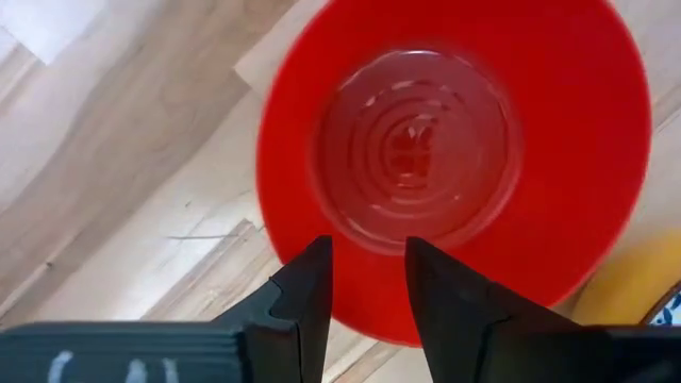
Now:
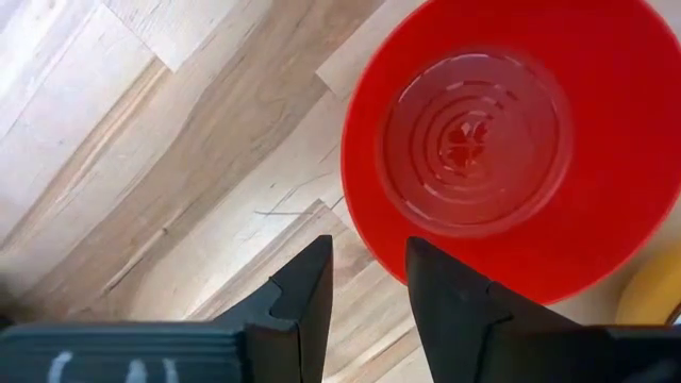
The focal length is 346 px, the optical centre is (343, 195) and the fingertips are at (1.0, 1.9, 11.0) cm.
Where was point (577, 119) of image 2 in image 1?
[523, 123]
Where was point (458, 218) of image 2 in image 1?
[405, 235]
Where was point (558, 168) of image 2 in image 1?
[509, 174]
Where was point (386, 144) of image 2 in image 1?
[320, 152]
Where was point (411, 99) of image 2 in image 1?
[348, 101]
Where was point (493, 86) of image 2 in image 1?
[438, 87]
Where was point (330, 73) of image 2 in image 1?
[252, 70]
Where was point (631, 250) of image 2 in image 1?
[594, 260]
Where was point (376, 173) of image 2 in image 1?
[309, 187]
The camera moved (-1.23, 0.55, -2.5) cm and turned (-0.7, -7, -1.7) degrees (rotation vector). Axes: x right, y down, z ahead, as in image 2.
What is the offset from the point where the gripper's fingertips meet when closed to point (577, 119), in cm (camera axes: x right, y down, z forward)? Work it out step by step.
Same point in image 1: (523, 123)
Lens distortion: small
Without the rotation = (523, 123) rotated by (0.7, 7, 1.7) degrees = (584, 119)
Parallax in x = 584 - 577 = 7 px, too small to triangulate
Depth by eye ≈ 15.7 cm
Right of the camera ≈ 10.8 cm
Down from the camera ≈ -3.5 cm
From the fingertips = (right, down, depth) - fingertips = (10.8, -3.5, 15.7) - (1.0, 1.9, 11.0) = (9.8, -5.4, 4.7) cm
Would the fingertips close on that exact spot? no
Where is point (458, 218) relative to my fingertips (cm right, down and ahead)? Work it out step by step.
Same point in image 1: (405, 235)
Lens distortion: small
Without the rotation = (405, 235) rotated by (0.7, 7, 1.7) degrees = (449, 234)
Parallax in y = 234 - 218 = 16 px
Pixels from centre = 234 - 195 = 39 px
Depth = (focal length * move down - pixels from centre * move ahead) / parallax = (346 * 0.55 - 39 * (-2.5)) / 16 = (190.3 - (-97.5)) / 16 = 287.8 / 16 = 18.0 cm
Right of the camera = (x - centre x) * depth / focal length = (458 - 343) * 18.0 / 346 = 6.0 cm
Down from the camera = (y - centre y) * depth / focal length = (218 - 195) * 18.0 / 346 = 1.2 cm
From the fingertips = (right, down, depth) - fingertips = (6.0, 1.2, 18.0) - (1.0, 1.9, 11.0) = (5.0, -0.7, 7.0) cm
Would the fingertips close on that exact spot? no
